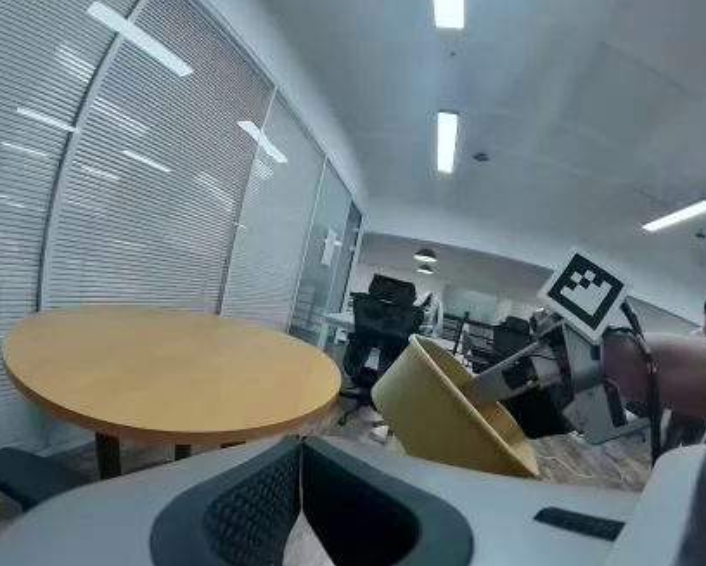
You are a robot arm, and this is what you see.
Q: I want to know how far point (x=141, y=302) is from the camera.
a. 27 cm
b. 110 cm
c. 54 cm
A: b
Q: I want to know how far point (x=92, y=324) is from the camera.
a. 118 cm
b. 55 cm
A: b
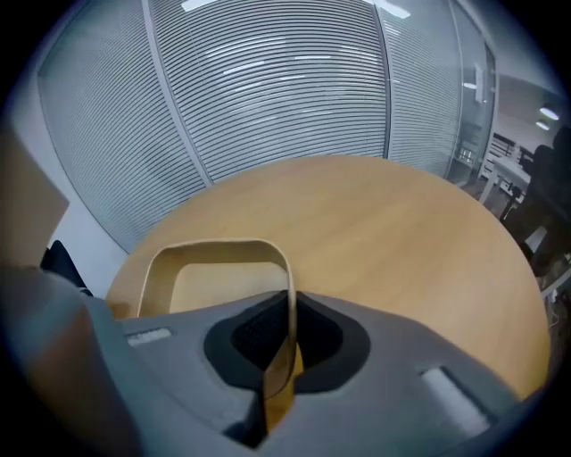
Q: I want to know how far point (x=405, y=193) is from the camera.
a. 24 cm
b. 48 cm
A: a
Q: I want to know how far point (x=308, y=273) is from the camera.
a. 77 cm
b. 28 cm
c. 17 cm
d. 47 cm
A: c
